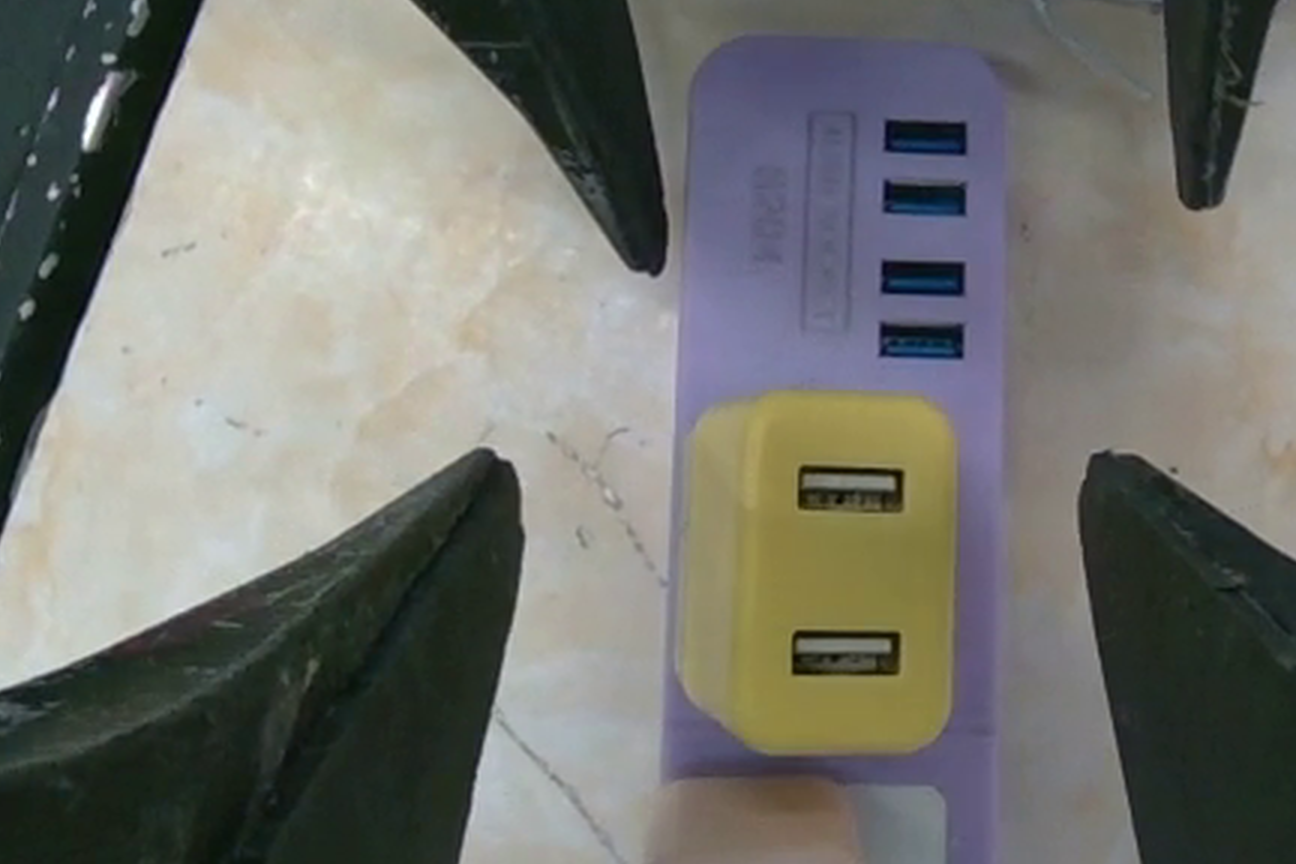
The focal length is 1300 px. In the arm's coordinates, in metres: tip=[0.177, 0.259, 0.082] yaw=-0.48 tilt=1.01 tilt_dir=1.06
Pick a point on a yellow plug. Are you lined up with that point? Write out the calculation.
Yellow plug: pixel (820, 580)
Where the gripper would land if it went straight down: (806, 481)
Offset right in the image ~ 0.001 m
Offset up in the image ~ -0.011 m
Image right, in the arm's axes = (cos(yaw), sin(yaw)) = (cos(-0.48), sin(-0.48)) = (0.887, -0.462)
Image up, in the arm's axes = (-sin(yaw), cos(yaw)) = (0.462, 0.887)
Move = offset right * image right + offset up * image up = 0.001 * (0.887, -0.462) + (-0.011) * (0.462, 0.887) = (-0.004, -0.010) m
Target = tip + move = (0.177, 0.259) + (-0.004, -0.010) = (0.173, 0.249) m
Distance to move = sqrt((-0.004)**2 + (-0.010)**2) = 0.011 m
Lined up (within 0.02 m)? 0.011 < 0.02, so yes
